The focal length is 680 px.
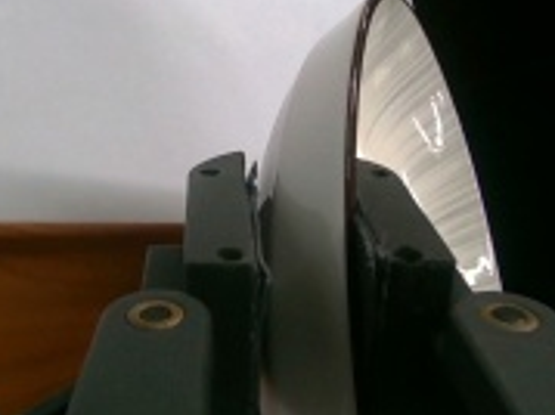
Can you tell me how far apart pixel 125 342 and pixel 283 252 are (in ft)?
0.104

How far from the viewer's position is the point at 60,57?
0.181 metres

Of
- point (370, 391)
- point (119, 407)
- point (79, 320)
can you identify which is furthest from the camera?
point (79, 320)

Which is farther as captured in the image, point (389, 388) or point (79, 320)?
point (79, 320)

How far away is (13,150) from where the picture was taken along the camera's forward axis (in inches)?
6.24

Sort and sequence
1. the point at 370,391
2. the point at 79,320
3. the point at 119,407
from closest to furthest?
the point at 119,407 < the point at 370,391 < the point at 79,320

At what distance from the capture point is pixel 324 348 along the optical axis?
84 mm

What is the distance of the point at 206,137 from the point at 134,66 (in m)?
0.041

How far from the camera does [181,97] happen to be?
234 mm

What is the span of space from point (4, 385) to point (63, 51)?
93 mm

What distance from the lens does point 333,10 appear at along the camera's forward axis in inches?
16.54

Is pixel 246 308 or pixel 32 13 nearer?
pixel 246 308

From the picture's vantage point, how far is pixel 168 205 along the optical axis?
212 millimetres

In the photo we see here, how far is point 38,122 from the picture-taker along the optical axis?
0.550 ft

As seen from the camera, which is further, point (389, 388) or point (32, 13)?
point (32, 13)

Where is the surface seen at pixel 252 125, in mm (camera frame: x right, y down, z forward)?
(-11, -34, 281)

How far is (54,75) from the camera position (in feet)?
0.581

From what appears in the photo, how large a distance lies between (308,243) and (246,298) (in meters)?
0.013

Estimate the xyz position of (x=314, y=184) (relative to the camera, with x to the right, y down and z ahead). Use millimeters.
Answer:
(5, -3, 96)

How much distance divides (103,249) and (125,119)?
50 mm

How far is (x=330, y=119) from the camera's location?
101 mm

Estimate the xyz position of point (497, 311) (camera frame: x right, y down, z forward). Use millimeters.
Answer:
(25, 12, 79)

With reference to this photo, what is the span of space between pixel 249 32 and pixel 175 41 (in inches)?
2.74
